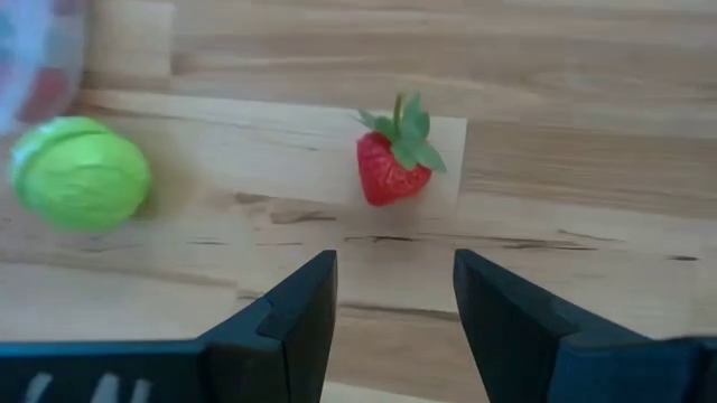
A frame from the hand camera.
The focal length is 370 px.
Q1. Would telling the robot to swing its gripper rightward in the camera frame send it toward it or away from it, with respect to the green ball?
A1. away from it

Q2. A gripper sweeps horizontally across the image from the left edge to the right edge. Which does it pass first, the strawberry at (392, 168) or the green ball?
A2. the green ball

